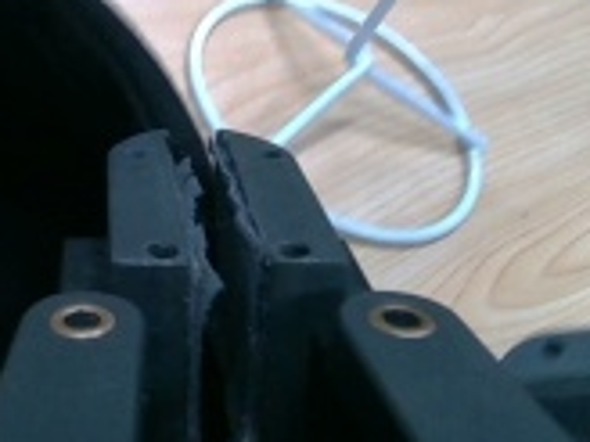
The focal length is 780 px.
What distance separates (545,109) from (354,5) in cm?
10.8

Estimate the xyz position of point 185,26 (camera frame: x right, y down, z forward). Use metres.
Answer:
(-0.047, -0.083, 0.330)

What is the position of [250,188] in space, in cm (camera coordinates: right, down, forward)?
(-0.5, -0.4, 9.1)

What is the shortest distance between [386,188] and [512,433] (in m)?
0.273

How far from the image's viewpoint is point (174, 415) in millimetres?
79

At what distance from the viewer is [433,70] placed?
39.1cm

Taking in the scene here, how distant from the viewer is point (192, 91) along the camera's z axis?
307 mm

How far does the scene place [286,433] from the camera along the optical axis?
0.082m

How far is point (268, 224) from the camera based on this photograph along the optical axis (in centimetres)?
8.4

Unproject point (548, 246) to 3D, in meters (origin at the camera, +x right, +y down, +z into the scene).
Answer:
(0.102, 0.009, 0.360)

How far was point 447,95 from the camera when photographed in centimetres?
38.4

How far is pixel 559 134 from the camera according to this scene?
0.416 meters

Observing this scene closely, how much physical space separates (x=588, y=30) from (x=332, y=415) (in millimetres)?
473

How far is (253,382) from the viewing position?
0.081 m

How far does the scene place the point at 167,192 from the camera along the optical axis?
0.289 feet

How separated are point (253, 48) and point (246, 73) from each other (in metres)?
0.018
